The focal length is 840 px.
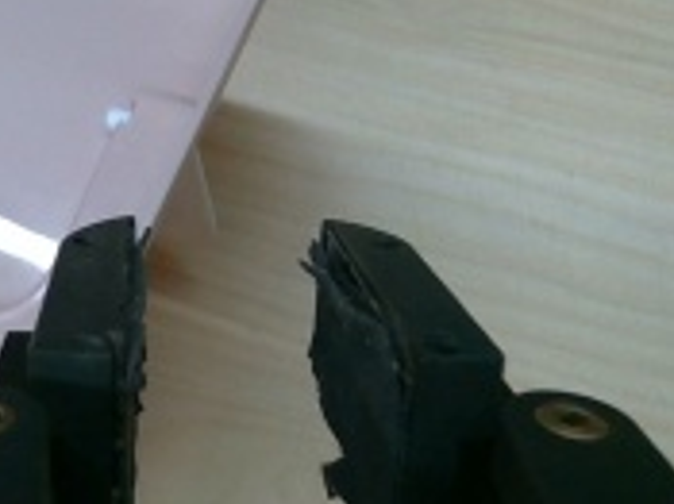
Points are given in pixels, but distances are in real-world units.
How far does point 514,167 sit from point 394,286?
206mm

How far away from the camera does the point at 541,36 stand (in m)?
0.297

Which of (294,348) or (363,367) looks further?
(294,348)

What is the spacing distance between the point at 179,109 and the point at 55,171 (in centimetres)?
3.4

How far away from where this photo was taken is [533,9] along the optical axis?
29.9 centimetres

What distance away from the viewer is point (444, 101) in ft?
0.958

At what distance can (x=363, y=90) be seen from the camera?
29.3 cm

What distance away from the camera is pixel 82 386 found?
7.4 cm

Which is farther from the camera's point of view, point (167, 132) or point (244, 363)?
point (244, 363)

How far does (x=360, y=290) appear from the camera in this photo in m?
0.092

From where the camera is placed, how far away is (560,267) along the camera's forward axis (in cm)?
27.9

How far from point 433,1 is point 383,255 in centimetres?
22.4

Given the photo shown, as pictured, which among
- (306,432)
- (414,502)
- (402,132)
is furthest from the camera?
(402,132)

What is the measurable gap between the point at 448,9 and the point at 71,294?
24.2 cm

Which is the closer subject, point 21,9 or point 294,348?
point 21,9

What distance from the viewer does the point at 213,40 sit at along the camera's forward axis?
0.658 feet

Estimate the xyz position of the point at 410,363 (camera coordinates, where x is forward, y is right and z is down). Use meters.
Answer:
(0.078, 0.006, 0.010)

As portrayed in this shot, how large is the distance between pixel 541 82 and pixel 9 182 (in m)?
0.181

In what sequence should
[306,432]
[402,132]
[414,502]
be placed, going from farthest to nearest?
[402,132] → [306,432] → [414,502]

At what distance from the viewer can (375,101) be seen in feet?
0.959

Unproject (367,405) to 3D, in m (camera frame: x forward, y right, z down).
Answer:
(0.087, 0.003, 0.016)

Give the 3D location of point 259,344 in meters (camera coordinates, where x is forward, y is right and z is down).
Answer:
(0.274, -0.026, 0.030)

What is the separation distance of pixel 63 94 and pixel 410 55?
138 millimetres
